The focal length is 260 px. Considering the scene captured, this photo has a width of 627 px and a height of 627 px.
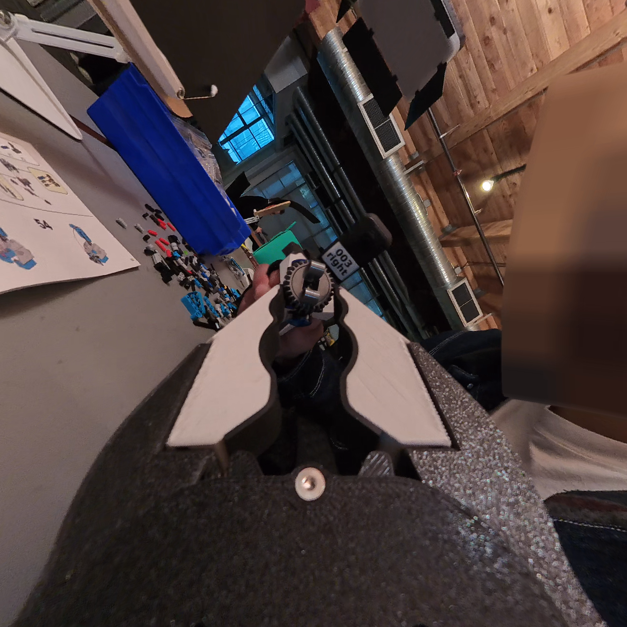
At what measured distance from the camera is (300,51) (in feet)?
15.063

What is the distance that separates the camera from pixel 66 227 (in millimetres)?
203

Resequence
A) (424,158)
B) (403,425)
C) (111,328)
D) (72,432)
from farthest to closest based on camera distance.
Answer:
(424,158), (111,328), (72,432), (403,425)

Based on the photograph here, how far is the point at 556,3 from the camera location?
1.885 meters

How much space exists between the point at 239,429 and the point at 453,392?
6.0cm

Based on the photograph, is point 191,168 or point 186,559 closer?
point 186,559

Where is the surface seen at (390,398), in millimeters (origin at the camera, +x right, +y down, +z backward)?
(22, 24, -74)

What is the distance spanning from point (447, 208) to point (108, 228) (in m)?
4.773

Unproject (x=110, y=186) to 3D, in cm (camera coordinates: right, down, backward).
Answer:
(-25.5, -15.9, -33.1)

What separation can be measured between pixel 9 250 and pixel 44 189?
112 mm

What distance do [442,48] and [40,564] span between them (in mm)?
887

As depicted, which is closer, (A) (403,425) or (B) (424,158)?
(A) (403,425)

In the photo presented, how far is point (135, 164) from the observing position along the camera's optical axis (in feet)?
1.431

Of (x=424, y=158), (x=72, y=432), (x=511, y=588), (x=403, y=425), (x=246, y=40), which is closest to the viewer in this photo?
(x=511, y=588)

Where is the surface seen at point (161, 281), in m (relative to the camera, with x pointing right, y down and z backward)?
(-0.173, -0.036, -0.299)

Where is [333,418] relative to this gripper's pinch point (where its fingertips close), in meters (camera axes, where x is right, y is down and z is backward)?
(0.033, 0.182, -0.269)

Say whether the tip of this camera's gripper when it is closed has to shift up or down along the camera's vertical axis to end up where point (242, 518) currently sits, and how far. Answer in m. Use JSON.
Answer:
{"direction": "down", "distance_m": 0.051}

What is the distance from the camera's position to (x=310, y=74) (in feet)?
15.336

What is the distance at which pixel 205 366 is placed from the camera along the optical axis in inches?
3.28

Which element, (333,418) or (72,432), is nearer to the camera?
(72,432)

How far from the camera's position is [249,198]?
9.802 feet

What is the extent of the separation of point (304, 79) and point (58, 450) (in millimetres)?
6522

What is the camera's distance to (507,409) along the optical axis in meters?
0.302

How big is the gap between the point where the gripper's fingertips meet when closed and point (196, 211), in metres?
0.405

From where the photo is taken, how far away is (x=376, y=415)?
6.9cm

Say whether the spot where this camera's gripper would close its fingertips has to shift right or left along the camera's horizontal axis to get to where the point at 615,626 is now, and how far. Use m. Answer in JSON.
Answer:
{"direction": "right", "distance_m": 0.171}

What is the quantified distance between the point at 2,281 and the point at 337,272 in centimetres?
26.7
